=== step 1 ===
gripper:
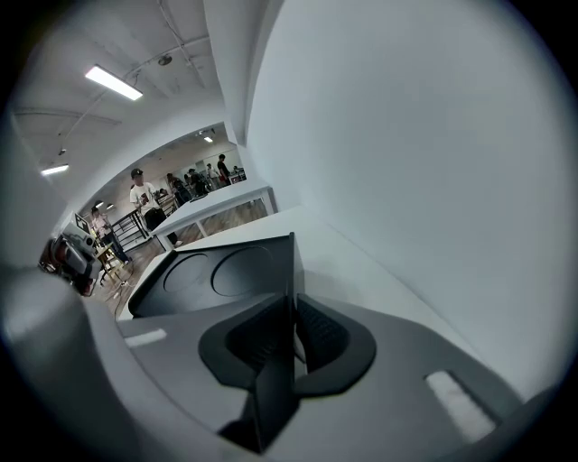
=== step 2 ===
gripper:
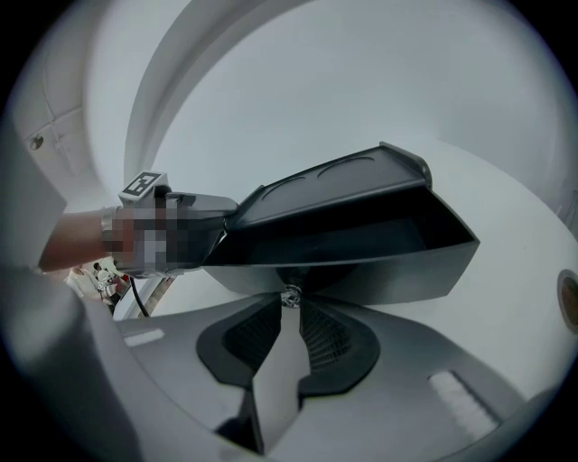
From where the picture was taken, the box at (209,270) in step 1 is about 0.16 meters away.
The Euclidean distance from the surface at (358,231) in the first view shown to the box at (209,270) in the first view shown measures 0.24 meters.
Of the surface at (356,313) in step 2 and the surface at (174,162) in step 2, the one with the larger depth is the surface at (174,162) in step 2.
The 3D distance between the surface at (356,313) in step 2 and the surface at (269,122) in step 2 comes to 0.52 meters.
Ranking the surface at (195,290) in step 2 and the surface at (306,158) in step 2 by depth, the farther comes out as the surface at (306,158) in step 2.
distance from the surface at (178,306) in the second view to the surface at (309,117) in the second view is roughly 0.60 meters
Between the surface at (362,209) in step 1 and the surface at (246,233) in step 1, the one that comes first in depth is the surface at (362,209) in step 1.
